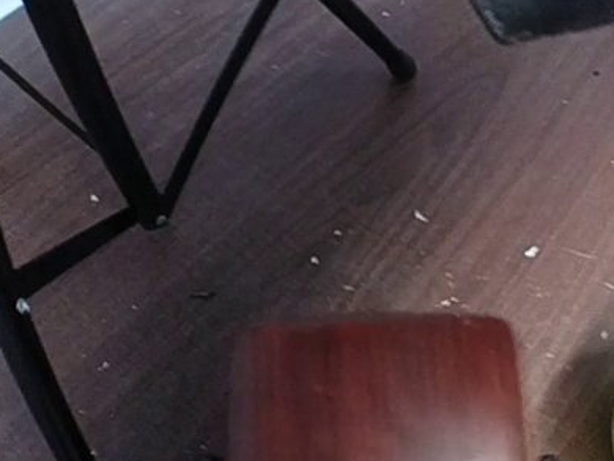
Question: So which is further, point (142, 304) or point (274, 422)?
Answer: Point (142, 304).

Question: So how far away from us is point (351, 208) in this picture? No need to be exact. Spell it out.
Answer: Thirty-one centimetres.

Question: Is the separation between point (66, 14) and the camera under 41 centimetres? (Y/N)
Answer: Y.

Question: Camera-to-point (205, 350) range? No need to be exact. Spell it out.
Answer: Twenty-seven centimetres.

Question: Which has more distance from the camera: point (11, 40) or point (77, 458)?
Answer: Point (11, 40).

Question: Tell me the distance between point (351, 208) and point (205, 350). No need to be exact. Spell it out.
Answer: Twelve centimetres.

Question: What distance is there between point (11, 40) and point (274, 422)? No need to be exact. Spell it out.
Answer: Fifty centimetres.

